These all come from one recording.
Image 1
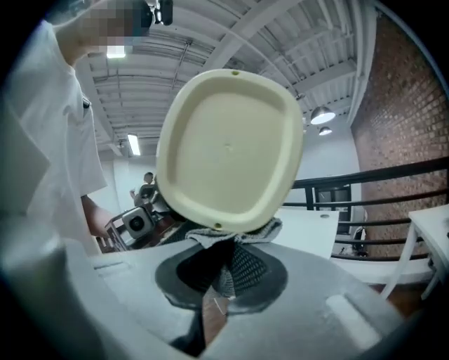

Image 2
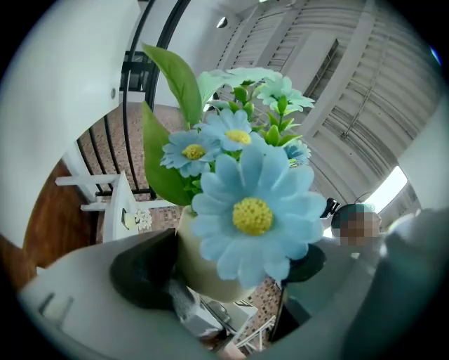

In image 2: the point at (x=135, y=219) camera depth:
0.6 meters
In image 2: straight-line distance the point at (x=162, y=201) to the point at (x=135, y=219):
0.8 meters
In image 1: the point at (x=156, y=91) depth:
1.5 meters
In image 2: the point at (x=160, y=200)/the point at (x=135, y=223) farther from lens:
The point at (x=160, y=200)
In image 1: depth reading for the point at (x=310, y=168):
4.5 meters
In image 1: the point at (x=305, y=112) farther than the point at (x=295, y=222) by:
2.4 meters
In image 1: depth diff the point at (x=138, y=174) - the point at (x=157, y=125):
0.7 meters
